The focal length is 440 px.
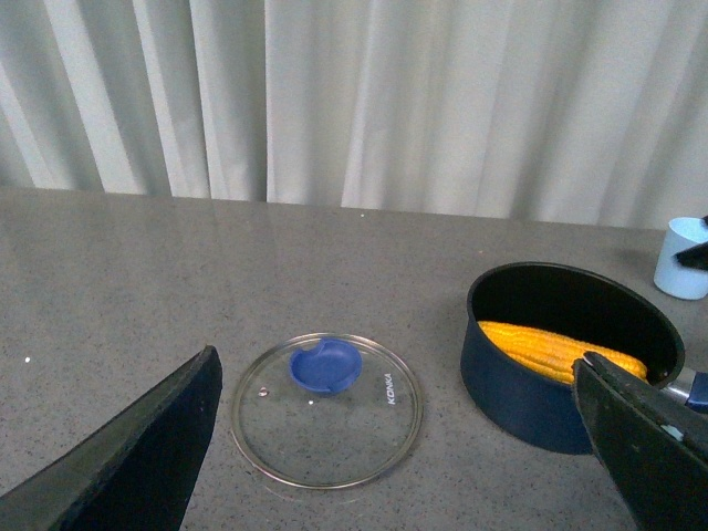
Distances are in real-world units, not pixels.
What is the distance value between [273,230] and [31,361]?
1.152ft

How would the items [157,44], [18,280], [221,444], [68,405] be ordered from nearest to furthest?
[221,444] < [68,405] < [18,280] < [157,44]

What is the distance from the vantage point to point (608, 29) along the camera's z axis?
55.7 centimetres

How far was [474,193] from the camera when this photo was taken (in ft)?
2.296

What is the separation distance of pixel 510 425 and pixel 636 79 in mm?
506

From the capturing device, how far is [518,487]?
1.074 feet

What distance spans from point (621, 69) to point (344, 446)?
1.928 ft

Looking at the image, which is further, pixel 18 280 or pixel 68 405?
pixel 18 280

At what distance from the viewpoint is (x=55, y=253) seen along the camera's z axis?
0.615 m

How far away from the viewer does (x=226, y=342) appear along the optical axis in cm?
46.0

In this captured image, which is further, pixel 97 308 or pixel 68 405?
pixel 97 308

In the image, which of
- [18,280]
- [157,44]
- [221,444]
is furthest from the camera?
[157,44]

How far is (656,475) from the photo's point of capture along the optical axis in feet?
0.249

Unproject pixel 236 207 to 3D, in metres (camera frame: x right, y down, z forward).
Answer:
(-0.200, -0.111, 0.754)

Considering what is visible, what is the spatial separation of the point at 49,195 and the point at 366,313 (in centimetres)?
66.1

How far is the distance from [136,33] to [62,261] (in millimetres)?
347

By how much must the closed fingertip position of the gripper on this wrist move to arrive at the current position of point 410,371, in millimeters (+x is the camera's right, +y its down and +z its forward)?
(47, 74, 323)

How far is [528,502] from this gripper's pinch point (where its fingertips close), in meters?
0.286

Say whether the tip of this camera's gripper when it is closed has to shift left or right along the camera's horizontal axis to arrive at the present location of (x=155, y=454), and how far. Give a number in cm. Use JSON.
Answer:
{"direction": "left", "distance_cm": 4.2}

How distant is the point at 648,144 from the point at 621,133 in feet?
0.188

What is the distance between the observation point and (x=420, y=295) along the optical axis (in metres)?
0.536

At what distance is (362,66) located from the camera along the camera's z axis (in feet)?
1.999

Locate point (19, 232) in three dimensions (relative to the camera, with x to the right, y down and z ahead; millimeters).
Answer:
(-511, -60, 669)

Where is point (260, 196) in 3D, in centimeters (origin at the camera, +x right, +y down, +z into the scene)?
(-16.3, -13.3, 77.5)

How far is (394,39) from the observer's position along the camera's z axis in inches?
23.44

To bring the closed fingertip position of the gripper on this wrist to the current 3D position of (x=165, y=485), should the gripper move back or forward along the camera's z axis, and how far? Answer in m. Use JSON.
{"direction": "back", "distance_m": 0.024}

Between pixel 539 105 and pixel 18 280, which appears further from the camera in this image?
pixel 539 105
